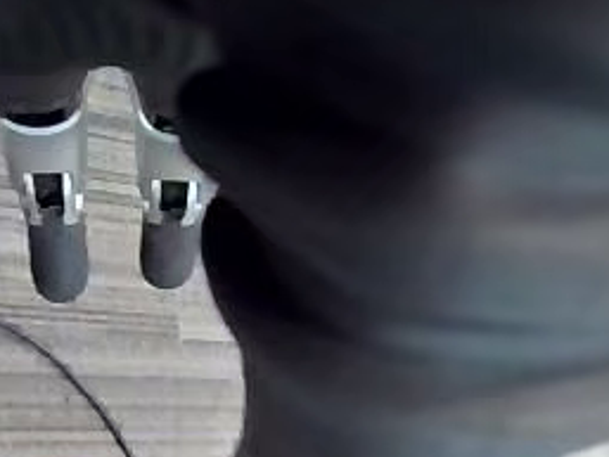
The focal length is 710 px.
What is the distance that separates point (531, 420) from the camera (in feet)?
0.25

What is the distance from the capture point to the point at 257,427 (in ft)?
0.28

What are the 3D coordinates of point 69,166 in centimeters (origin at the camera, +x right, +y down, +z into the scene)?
(-5.5, -1.5, 16.9)

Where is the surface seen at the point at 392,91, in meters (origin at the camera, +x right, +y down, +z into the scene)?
(0.006, -0.009, 0.055)

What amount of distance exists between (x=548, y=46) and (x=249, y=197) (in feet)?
0.08

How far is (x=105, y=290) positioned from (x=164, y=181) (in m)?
0.52

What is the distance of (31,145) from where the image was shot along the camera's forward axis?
15.6 centimetres

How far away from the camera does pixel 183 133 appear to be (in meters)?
0.07

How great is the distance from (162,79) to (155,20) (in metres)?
0.01

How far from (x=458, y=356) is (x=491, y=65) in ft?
0.09

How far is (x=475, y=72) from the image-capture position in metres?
0.05

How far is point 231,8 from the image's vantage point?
0.06 m

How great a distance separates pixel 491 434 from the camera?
2.91 inches

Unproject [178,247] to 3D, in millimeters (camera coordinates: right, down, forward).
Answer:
(-29, 4, 166)

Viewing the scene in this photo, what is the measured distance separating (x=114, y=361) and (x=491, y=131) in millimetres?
621

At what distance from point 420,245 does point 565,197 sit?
1.2 cm

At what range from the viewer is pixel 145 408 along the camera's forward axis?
2.114 feet

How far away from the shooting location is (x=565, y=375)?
0.08 m
